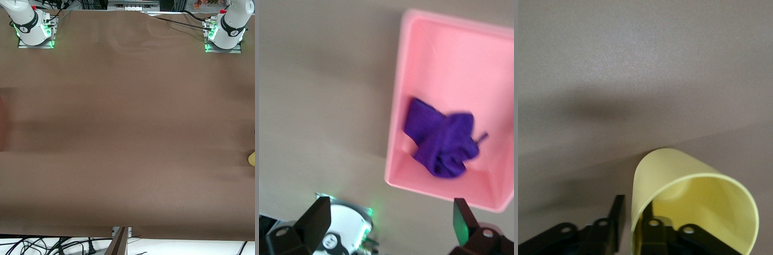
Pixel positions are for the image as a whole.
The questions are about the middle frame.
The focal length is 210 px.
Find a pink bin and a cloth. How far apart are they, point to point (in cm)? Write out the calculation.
Pink bin: at (396, 104), depth ≈ 32.5 cm
Cloth: at (441, 139), depth ≈ 42.6 cm
Difference across the image ≈ 10.5 cm
Depth difference = 42.6 - 32.5 = 10.1 cm
Straight-line distance = √(difference across the image² + depth difference²) = √(10.5² + 10.1²) = 14.6 cm
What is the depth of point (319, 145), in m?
0.56
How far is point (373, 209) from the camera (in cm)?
67.5
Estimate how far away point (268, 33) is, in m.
0.41
